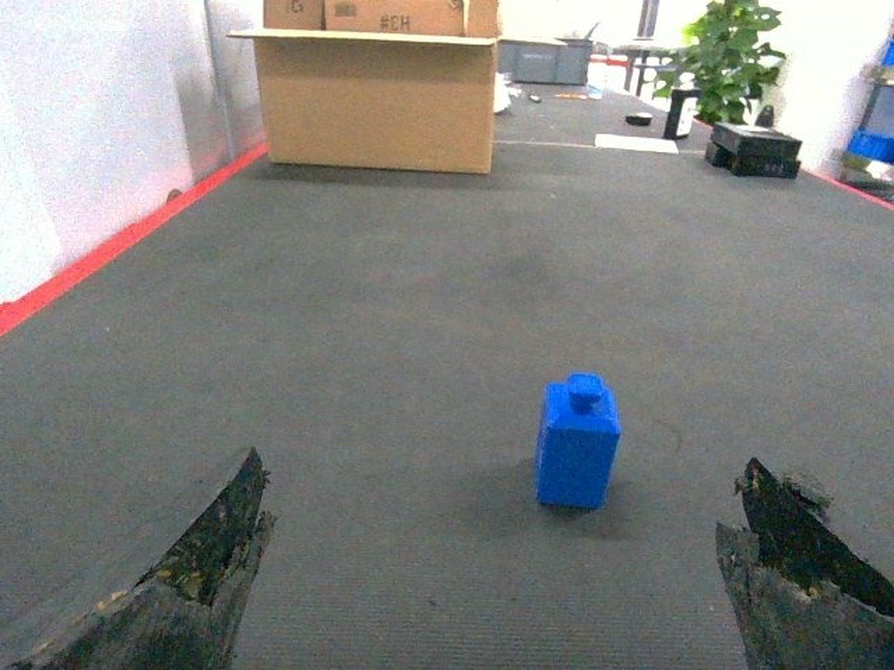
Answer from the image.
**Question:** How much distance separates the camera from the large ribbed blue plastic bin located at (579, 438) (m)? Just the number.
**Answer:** 0.35

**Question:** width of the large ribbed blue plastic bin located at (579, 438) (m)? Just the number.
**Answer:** 0.05

